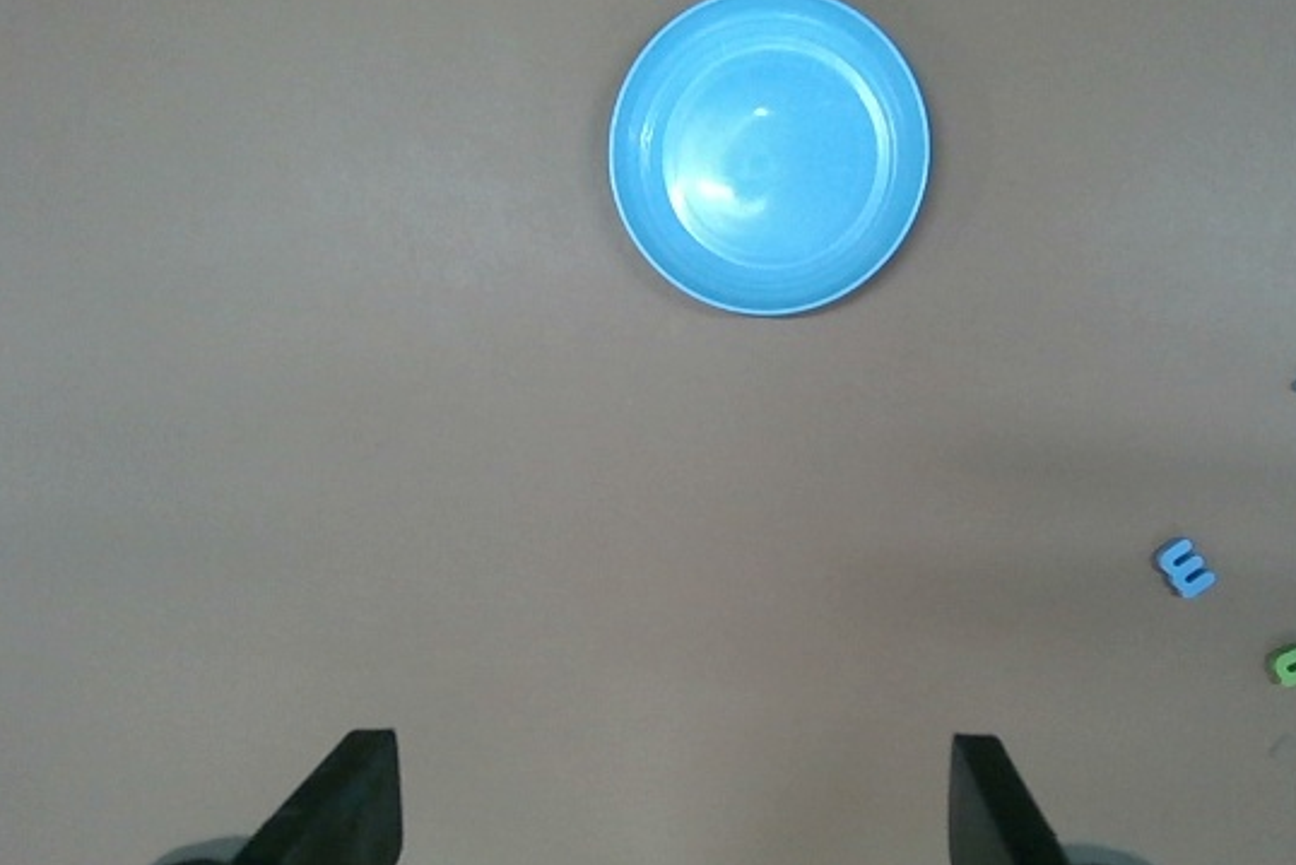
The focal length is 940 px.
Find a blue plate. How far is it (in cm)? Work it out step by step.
Location: (769, 121)
Endpoints: (655, 265), (883, 36)
Apparent size = √((883 - 655)² + (265 - 36)²) = 323 px
Real size ≈ 19.8 cm
Depth = focal length · real size / apparent size = 940 · 19.8 / 323 = 57.6 cm
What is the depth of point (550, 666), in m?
0.66
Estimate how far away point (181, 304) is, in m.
0.64
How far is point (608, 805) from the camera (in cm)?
66.6
